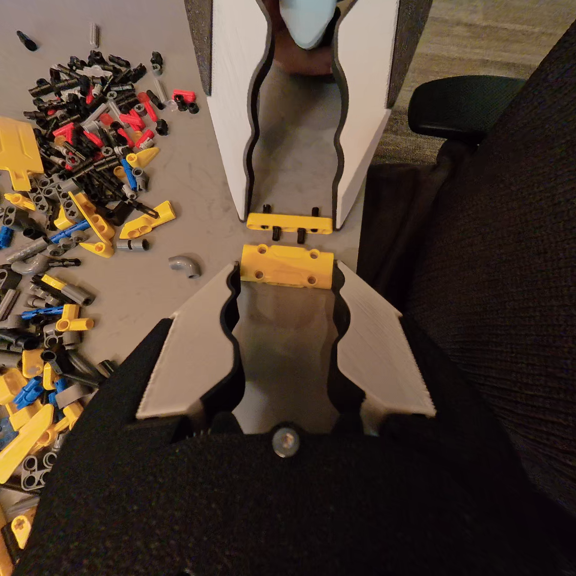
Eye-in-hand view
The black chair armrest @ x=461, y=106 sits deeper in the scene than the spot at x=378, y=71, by 18.1 cm.
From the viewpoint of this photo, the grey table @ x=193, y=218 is 16.3 cm away.
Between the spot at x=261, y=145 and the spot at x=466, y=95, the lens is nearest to the spot at x=261, y=145.
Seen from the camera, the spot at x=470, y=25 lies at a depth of 120.3 cm.
